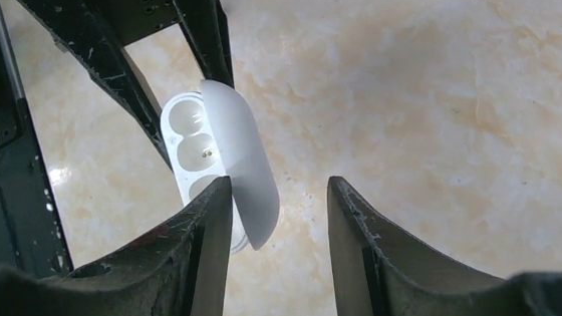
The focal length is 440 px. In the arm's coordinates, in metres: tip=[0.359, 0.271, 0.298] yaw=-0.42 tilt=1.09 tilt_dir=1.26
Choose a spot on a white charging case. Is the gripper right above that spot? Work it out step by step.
White charging case: pixel (213, 142)
Going straight down, the gripper lands at: (348, 206)
Offset right in the picture: about -0.030 m
Offset up in the picture: about 0.017 m
Picture right, in the arm's axes = (cos(yaw), sin(yaw)) = (cos(-0.42), sin(-0.42)) = (0.913, -0.408)
Picture up, in the arm's axes = (-sin(yaw), cos(yaw)) = (0.408, 0.913)
Move = offset right * picture right + offset up * picture up = -0.030 * (0.913, -0.408) + 0.017 * (0.408, 0.913) = (-0.020, 0.028) m
New position = tip + move = (0.359, 0.271) + (-0.020, 0.028) = (0.339, 0.299) m
Length of the move = sqrt((-0.020)^2 + 0.028^2) = 0.034 m
Lined up (within 0.02 m)? 0.034 >= 0.02, so no
